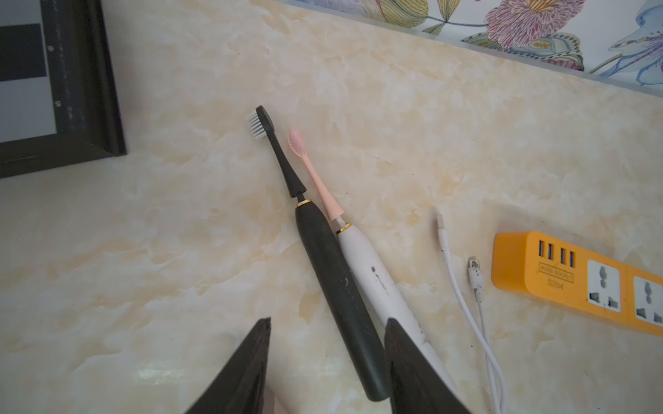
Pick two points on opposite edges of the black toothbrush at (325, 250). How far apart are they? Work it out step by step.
Physical span ≈ 2.4 cm
Edges: (309, 258), (339, 245)
Apparent span = √((339 - 309)² + (258 - 245)²) = 33 px
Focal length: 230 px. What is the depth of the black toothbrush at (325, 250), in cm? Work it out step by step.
Depth = focal length · physical span / apparent span = 230 · 2.4 / 33 = 16.7 cm
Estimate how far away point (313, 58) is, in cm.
21.9
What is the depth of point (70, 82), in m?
0.139
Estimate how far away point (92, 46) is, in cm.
17.1
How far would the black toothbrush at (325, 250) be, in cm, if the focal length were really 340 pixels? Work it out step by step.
Depth = focal length · physical span / apparent span = 340 · 2.4 / 33 = 24.7 cm
